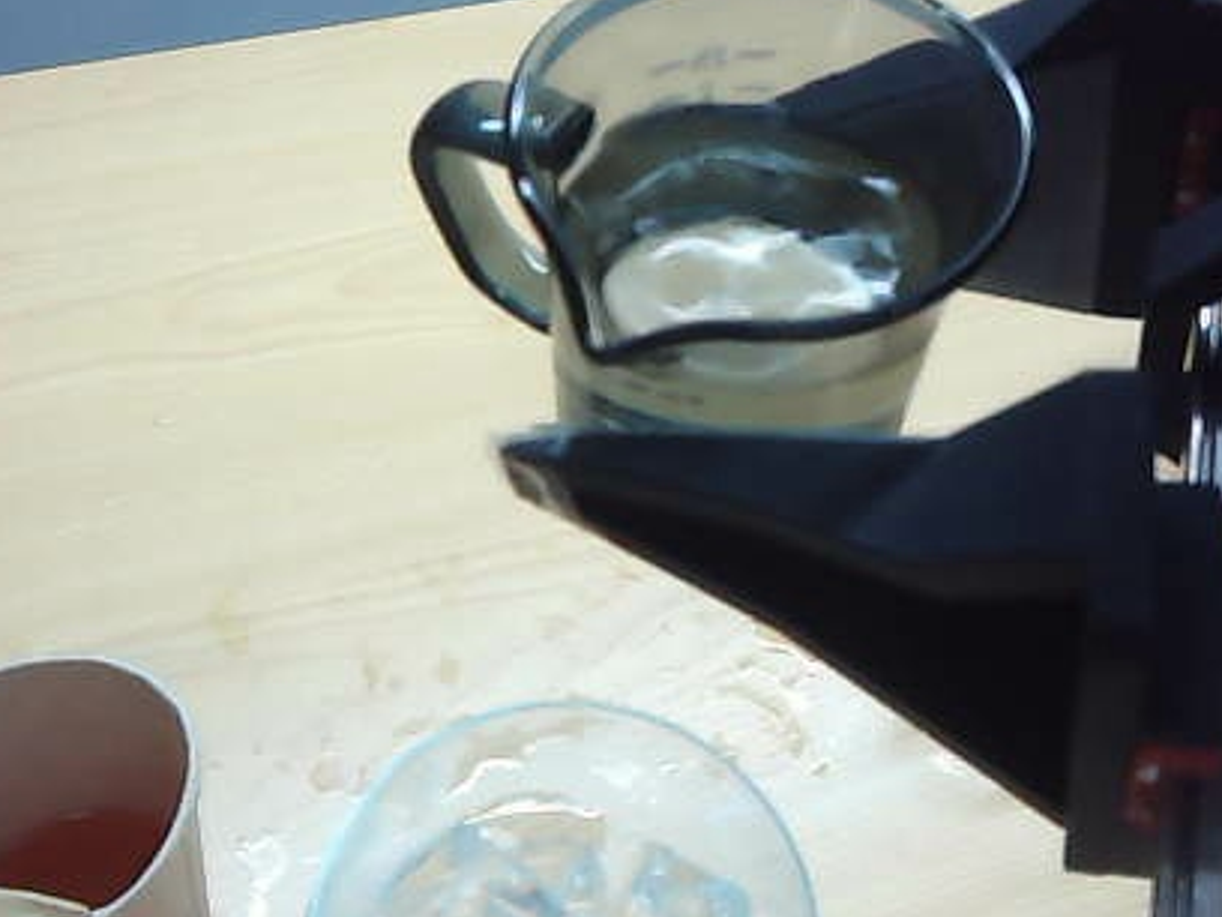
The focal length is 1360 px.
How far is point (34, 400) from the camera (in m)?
0.498
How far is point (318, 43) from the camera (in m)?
0.660
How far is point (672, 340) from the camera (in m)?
0.152
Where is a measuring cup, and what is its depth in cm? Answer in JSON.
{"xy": [759, 148], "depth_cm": 17.3}
